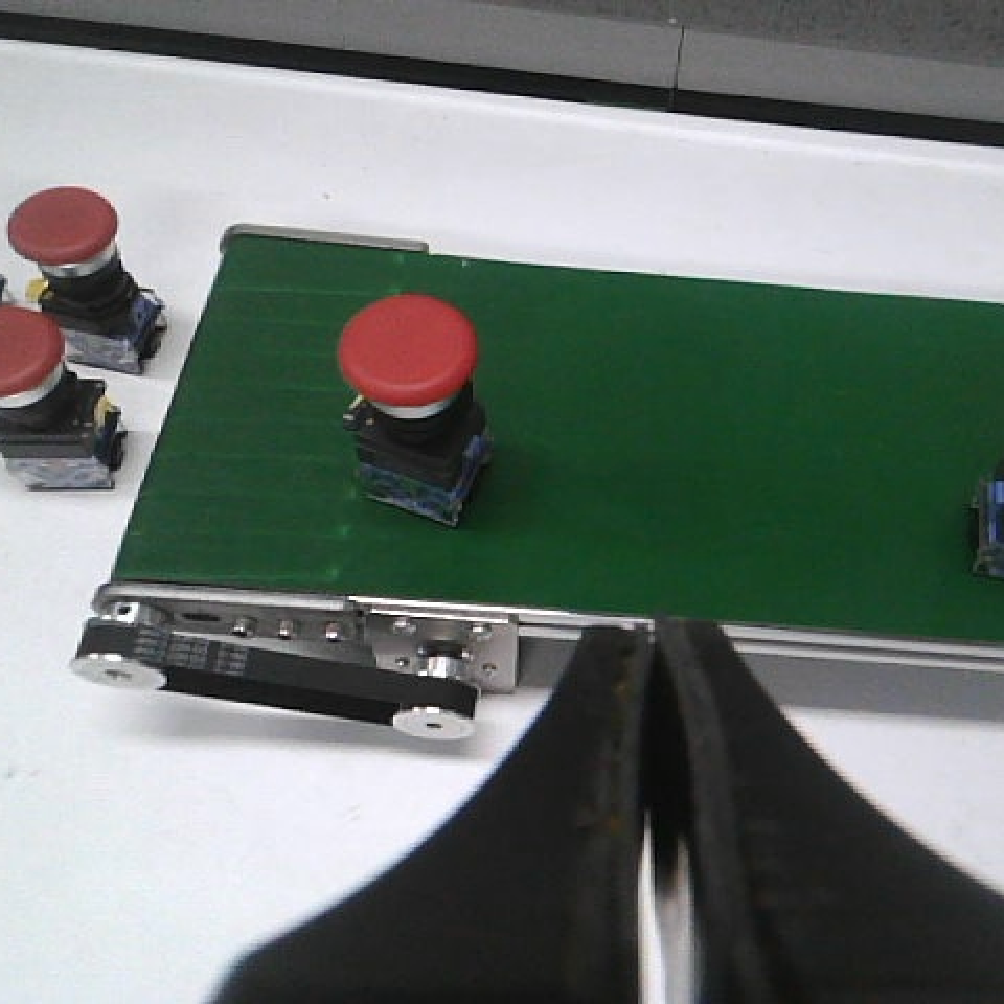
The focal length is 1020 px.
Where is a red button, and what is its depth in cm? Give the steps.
Pixel: (408, 346)
Endpoints: (339, 350), (475, 350)
Size in pixels = 475 - 339 = 136 px
Physical size ≈ 3.8 cm
Depth = focal length × physical size / size in pixels = 1020 × 3.8 / 136 = 28.5 cm
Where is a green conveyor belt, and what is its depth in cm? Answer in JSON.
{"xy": [724, 450], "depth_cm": 36.6}
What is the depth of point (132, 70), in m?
0.538
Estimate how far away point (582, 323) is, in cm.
39.0
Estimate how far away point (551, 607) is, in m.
0.328
